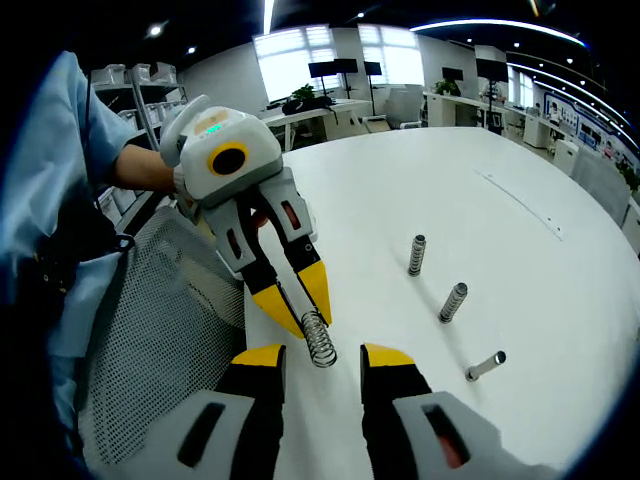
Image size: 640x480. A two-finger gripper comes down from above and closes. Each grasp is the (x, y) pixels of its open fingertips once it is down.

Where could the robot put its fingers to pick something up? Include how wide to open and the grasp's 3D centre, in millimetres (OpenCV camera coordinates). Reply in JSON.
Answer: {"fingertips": [[438, 282], [466, 327]], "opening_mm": 61, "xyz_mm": [132, 59, 183]}

